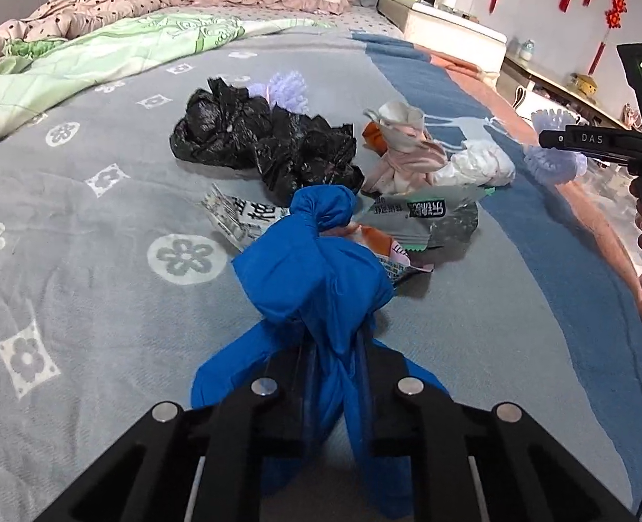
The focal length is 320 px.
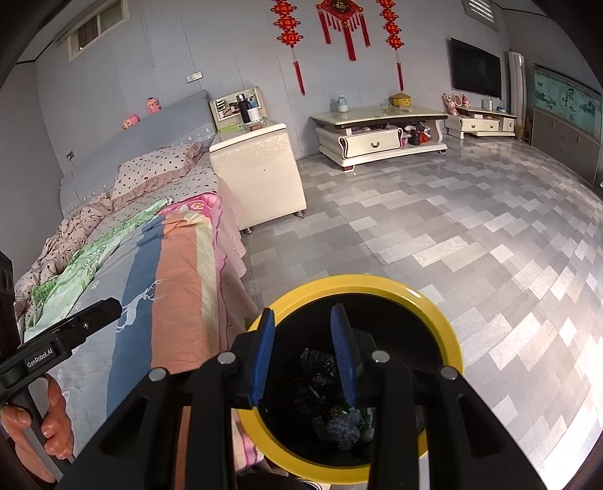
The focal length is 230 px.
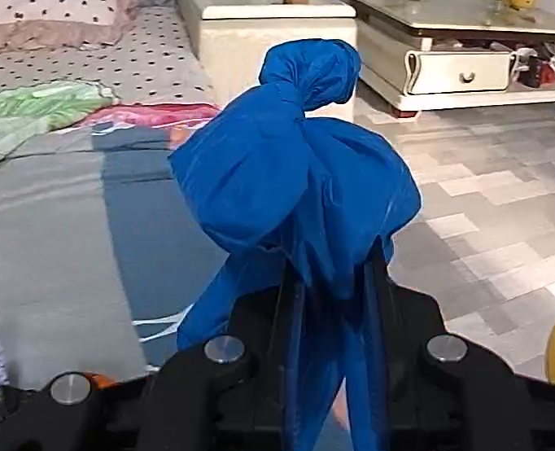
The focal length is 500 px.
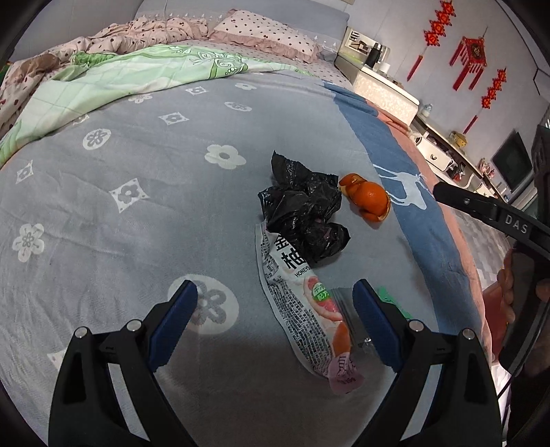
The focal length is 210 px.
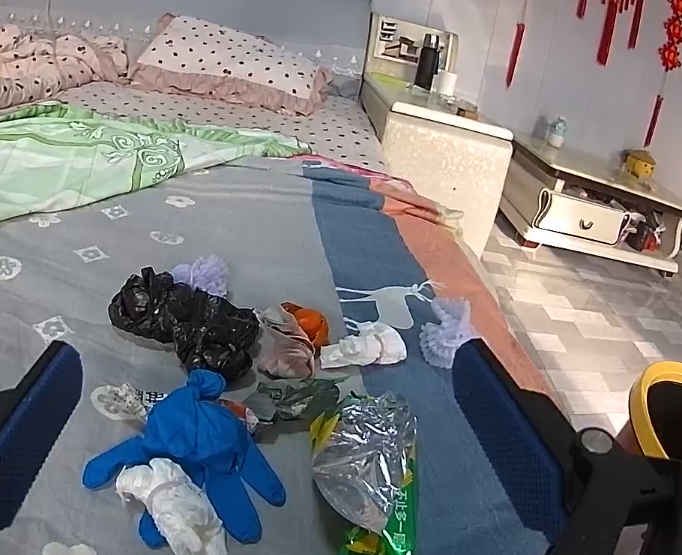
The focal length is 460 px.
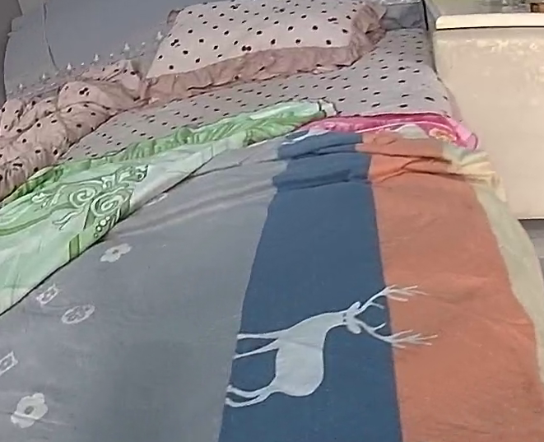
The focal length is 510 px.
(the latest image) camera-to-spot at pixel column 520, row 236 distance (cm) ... 46.7
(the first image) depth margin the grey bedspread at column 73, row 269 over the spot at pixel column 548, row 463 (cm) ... 10.7
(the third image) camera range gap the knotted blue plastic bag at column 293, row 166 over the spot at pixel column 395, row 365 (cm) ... 2.4
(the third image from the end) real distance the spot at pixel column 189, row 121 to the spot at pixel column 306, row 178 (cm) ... 18.9
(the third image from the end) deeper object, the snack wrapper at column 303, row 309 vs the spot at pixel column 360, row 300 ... snack wrapper at column 303, row 309
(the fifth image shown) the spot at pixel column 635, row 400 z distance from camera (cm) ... 44.4
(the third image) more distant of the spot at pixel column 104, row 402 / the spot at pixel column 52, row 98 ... spot at pixel column 52, row 98
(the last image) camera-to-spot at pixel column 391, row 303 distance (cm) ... 39.9
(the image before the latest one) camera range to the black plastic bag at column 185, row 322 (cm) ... 43.3
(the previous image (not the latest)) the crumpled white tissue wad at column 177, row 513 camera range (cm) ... 23.5
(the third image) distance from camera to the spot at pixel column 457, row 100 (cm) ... 214.9
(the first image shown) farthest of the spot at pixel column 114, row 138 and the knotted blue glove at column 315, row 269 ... spot at pixel column 114, row 138
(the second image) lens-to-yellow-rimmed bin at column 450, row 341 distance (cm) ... 22.0
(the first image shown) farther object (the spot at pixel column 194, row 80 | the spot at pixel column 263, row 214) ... spot at pixel column 194, row 80
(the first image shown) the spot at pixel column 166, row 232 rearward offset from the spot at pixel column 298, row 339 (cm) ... 7.5
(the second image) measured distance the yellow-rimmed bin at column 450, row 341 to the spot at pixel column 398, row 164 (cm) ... 202.5
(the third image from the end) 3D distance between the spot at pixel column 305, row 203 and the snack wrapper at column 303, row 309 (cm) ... 7.5
